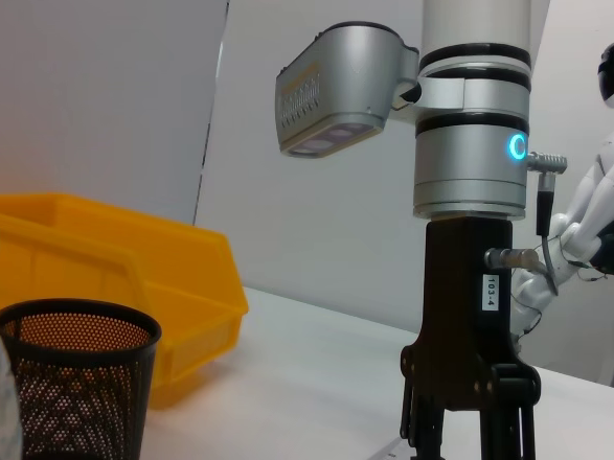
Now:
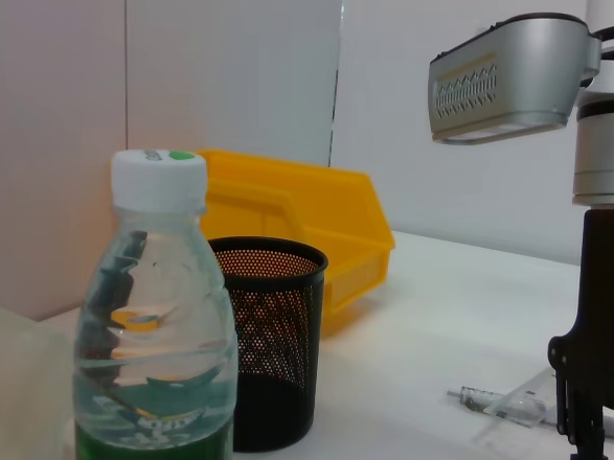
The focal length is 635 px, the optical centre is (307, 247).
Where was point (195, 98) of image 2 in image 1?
[45, 138]
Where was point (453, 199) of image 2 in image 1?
[315, 262]
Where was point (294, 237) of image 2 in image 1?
[135, 299]
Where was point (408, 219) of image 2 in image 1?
[271, 278]
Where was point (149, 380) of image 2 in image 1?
out of view
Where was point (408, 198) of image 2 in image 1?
[272, 257]
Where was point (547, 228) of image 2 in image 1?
[401, 298]
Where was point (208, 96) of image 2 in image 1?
[62, 137]
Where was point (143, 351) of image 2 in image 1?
out of view
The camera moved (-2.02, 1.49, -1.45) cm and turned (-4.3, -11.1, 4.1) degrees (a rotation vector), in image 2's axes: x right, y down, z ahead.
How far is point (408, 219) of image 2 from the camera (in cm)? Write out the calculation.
In image 1: (271, 278)
Lens distortion: small
Without the rotation = (271, 278) rotated by (4.3, 11.1, -4.1) degrees = (395, 228)
Disparity in x = 395 - 408 = -13 px
Pixels from centre = 395 - 307 = 88 px
Depth = (focal length * move right - pixels from centre * move ahead) / disparity = (635 * (-2.02) - 88 * (-1.45)) / (-13) = (-1282.7 - (-127.6)) / (-13) = -1155.1 / (-13) = 88.9 cm
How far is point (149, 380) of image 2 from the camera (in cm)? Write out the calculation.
In image 1: out of view, so can't triangulate
Depth: about 21.2 cm
